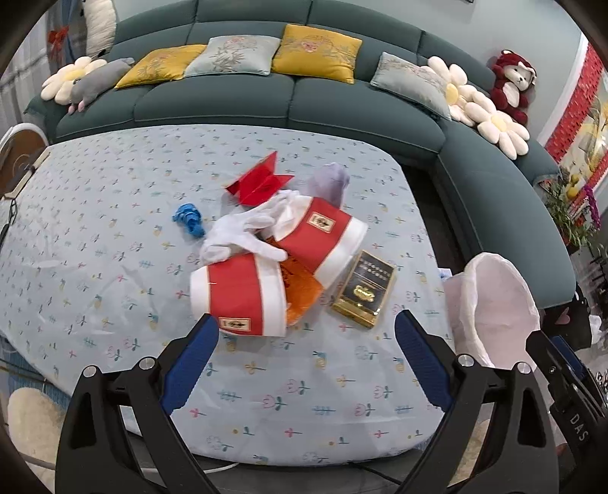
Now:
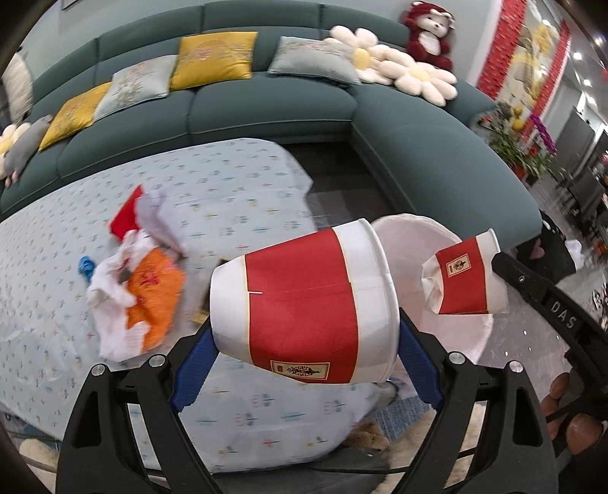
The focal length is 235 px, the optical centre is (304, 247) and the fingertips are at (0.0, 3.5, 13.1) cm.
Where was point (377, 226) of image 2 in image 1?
[479, 259]
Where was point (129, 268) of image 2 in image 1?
[274, 233]
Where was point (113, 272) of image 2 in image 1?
[252, 231]
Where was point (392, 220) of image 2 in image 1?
[488, 257]
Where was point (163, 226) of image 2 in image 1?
[338, 202]
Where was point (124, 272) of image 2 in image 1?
[258, 235]
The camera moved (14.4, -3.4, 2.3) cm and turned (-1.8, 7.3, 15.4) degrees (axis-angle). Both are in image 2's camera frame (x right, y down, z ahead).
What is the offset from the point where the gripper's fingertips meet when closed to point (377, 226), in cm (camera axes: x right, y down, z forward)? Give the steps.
Match in image 1: (479, 259)
Lens distortion: too large to triangulate
Depth by eye: about 32.7 cm
Right of the camera: about 10.5 cm
Down from the camera: about -3.0 cm
From the fingertips = (right, down, depth) - fingertips = (10.5, -3.0, 32.7) - (0.0, 3.5, 13.1) = (10.5, -6.5, 19.6) cm
Between the fingers? no
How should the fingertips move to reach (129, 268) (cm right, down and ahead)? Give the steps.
Match in image 1: (274, 233)
Lens distortion: too large to triangulate
Depth by eye: about 24.3 cm
Right of the camera: about -22.9 cm
Down from the camera: about 2.8 cm
From the fingertips = (right, down, depth) - fingertips = (-22.9, 2.8, 24.3) - (0.0, 3.5, 13.1) = (-22.9, -0.7, 11.2) cm
Between the fingers? no
